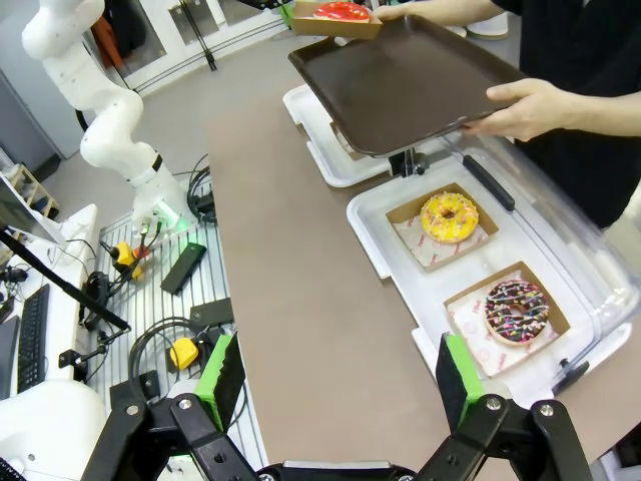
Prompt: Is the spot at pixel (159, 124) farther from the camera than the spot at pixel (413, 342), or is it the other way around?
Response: spot at pixel (159, 124)

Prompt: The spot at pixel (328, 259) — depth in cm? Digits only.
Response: 62.4

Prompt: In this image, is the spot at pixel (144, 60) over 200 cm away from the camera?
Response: yes

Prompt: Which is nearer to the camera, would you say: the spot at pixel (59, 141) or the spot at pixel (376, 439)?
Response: spot at pixel (376, 439)

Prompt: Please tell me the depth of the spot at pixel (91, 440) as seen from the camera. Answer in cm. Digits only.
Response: 31.5

